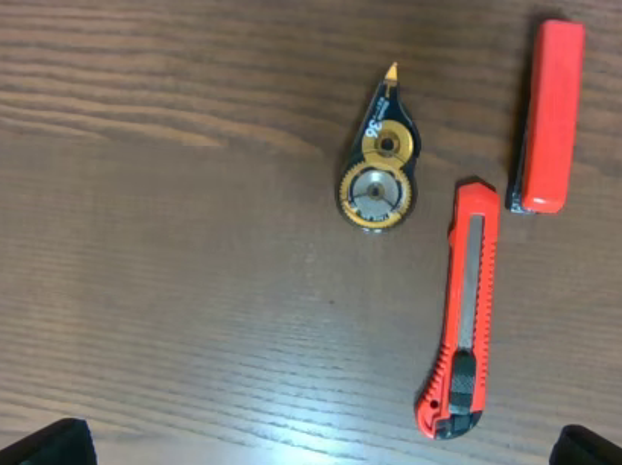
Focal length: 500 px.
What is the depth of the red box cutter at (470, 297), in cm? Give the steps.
Physical size ≈ 14.6 cm
Edge pixels: (444, 438), (491, 189)
Apparent size = √((491 − 444)² + (438 − 189)²) = 253 px
Depth = focal length × physical size ÷ apparent size = 500 × 14.6 ÷ 253 = 28.9 cm
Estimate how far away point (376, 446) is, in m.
0.297
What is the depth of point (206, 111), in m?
0.304
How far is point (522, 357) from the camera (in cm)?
29.0
